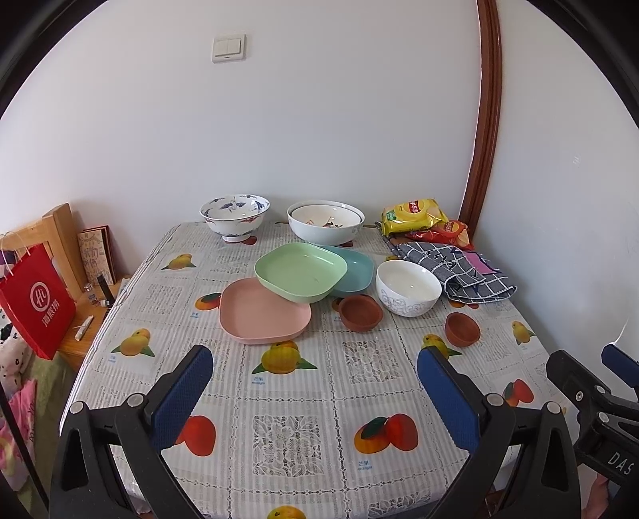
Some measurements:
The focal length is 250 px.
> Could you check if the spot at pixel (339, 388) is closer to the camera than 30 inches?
Yes
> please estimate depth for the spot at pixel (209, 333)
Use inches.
~14.1 inches
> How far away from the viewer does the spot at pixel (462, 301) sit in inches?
~17.5 inches
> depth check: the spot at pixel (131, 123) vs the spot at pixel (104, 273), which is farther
The spot at pixel (104, 273)
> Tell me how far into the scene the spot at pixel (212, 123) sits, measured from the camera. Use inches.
~21.3 inches
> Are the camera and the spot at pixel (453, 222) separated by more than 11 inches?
Yes
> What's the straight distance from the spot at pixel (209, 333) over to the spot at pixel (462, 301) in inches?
~19.0 inches
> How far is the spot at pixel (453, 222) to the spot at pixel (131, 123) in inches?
~40.6 inches
